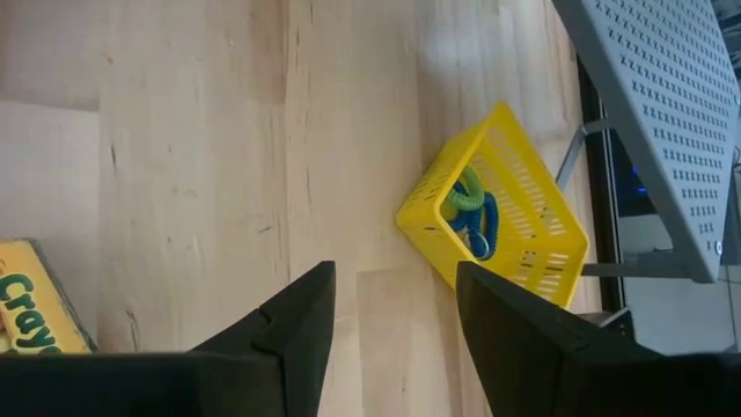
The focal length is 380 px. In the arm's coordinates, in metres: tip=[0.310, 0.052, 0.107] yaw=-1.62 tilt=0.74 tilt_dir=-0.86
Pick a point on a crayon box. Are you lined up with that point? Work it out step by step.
Crayon box: at (28, 307)
Spot straight below the gripper: (265, 267)
Error right in the image ≈ -0.096 m
Error up in the image ≈ -0.014 m
Image right, in the arm's axes = (cos(yaw), sin(yaw)) = (cos(-1.62), sin(-1.62)) = (-0.049, -0.999)
Image up, in the arm's axes = (-sin(yaw), cos(yaw)) = (0.999, -0.049)
Move = error right · image right + error up · image up = -0.096 · (-0.049, -0.999) + (-0.014) · (0.999, -0.049) = (-0.009, 0.097) m
New position = tip + move = (0.310, 0.052) + (-0.009, 0.097) = (0.301, 0.149) m
Distance to move = √((-0.009)² + 0.097²) = 0.097 m
Lined up (within 0.02 m)? 0.097 ≥ 0.02, so no
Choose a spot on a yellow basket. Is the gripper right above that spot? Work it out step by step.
Yellow basket: at (508, 220)
Spot straight below the gripper: (265, 267)
Error right in the image ≈ 0.216 m
Error up in the image ≈ 0.039 m
Image right, in the arm's axes = (cos(yaw), sin(yaw)) = (cos(-1.62), sin(-1.62)) = (-0.049, -0.999)
Image up, in the arm's axes = (-sin(yaw), cos(yaw)) = (0.999, -0.049)
Move = error right · image right + error up · image up = 0.216 · (-0.049, -0.999) + 0.039 · (0.999, -0.049) = (0.028, -0.218) m
New position = tip + move = (0.310, 0.052) + (0.028, -0.218) = (0.338, -0.166) m
Distance to move = √(0.028² + (-0.218)²) = 0.220 m
Lined up (within 0.02 m)? 0.220 ≥ 0.02, so no
